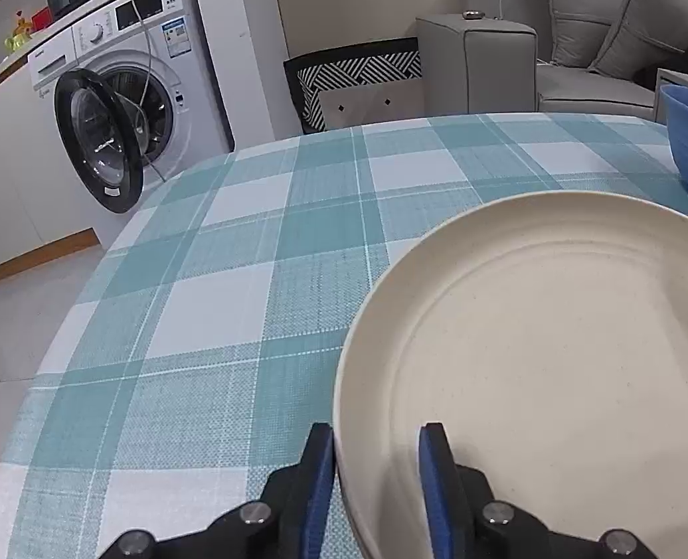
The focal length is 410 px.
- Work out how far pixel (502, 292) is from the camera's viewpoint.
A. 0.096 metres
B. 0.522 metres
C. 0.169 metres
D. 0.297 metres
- C.
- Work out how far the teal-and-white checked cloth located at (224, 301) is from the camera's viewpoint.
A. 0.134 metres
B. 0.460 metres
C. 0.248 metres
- C.
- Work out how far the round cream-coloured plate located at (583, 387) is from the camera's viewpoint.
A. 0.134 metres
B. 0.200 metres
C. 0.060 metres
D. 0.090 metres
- A.
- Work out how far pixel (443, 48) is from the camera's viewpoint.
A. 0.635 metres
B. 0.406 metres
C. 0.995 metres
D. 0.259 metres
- C.
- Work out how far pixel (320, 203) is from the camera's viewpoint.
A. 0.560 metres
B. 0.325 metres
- B.
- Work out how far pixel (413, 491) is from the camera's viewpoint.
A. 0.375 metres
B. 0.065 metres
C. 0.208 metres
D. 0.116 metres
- D.
